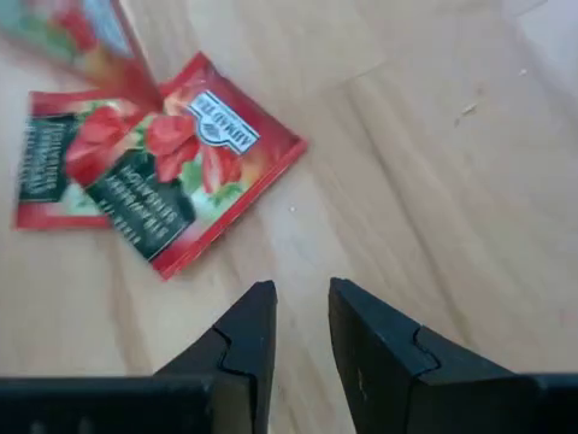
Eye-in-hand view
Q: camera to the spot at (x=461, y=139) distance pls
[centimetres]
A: The spot at (x=461, y=139) sits about 14.5 cm away.
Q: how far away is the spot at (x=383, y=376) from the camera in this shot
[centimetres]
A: I'd say 7.0 cm.
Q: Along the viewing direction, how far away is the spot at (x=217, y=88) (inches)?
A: 6.4 in or so.
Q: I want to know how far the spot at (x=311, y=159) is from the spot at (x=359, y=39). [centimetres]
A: Approximately 5.6 cm.
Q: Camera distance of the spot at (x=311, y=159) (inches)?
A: 6.0 in.
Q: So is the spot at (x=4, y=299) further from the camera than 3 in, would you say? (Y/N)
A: Y
